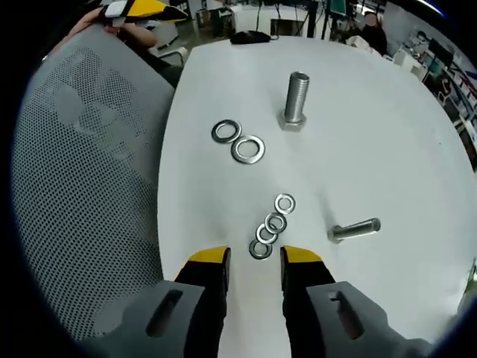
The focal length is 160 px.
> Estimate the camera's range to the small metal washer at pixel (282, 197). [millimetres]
Approximately 145 millimetres
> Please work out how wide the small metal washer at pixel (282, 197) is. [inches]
Approximately 0.8 inches
